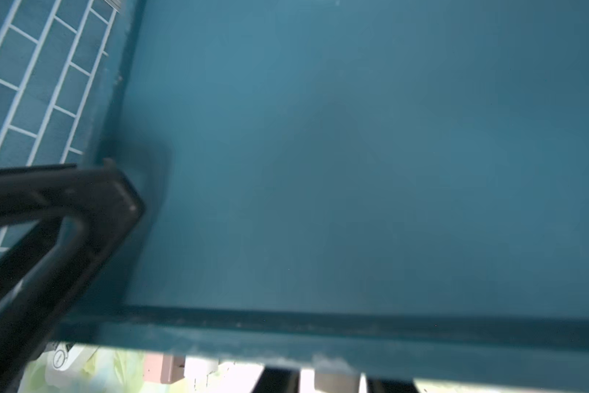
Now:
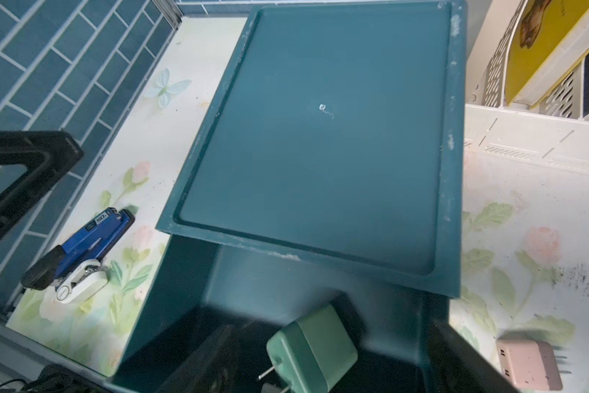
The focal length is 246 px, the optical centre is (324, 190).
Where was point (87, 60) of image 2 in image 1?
[36, 81]
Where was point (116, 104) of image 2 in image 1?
[87, 126]
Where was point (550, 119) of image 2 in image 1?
out of view
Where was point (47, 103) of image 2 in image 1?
[1, 143]
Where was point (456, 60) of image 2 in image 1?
out of view
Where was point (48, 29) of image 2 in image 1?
out of view
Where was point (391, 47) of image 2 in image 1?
out of view
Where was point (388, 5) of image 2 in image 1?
out of view
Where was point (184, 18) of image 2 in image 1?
hidden
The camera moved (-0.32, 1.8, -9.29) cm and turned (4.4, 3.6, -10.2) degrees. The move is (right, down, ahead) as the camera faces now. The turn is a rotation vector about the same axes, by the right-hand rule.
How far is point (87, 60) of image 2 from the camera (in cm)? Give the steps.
In image 1: (36, 81)
Lens distortion: small, but non-square pixels can throw off triangulation
Depth: about 50.8 cm
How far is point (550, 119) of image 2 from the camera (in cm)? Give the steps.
In image 1: out of view, so can't triangulate
Depth: about 28.4 cm
